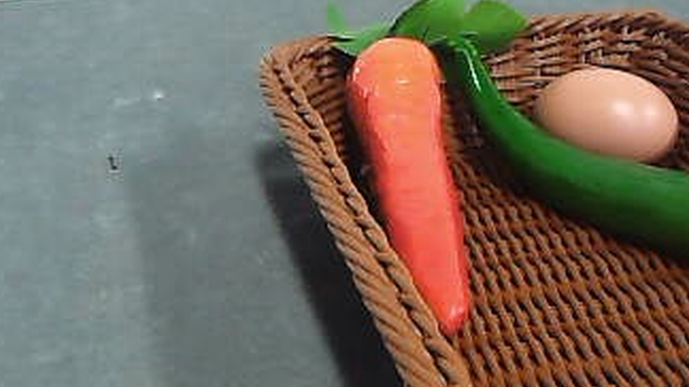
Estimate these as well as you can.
**Question:** To line the pinkish egg at <607, 111> up vertically with the red-orange carrot in the picture, must the pinkish egg at <607, 111> slide to the left?
**Answer:** yes

**Question:** From the camera's view, which side of the pinkish egg at <607, 111> should you push, left or right, to slide it away from the red-orange carrot?
**Answer:** left

